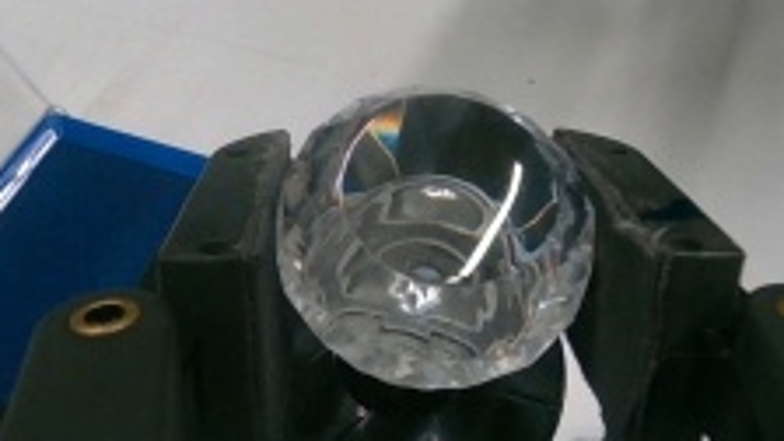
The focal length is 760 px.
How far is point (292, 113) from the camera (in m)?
0.275
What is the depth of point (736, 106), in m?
0.271
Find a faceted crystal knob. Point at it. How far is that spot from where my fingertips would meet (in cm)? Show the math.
Where the fingertips would meet: at (416, 212), depth ≈ 10.8 cm
Faceted crystal knob: at (435, 211), depth ≈ 8.4 cm
Forward = object depth - fingertip depth = 8.4 - 10.8 = -2.4 cm
Right of the fingertips ≈ 0.1 cm
Down from the fingertips ≈ 0.1 cm
Straight-line distance = √(forward² + right² + down²) = √((-2.4)² + 0.1² + 0.1²) = 2.4 cm
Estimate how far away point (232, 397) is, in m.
0.083
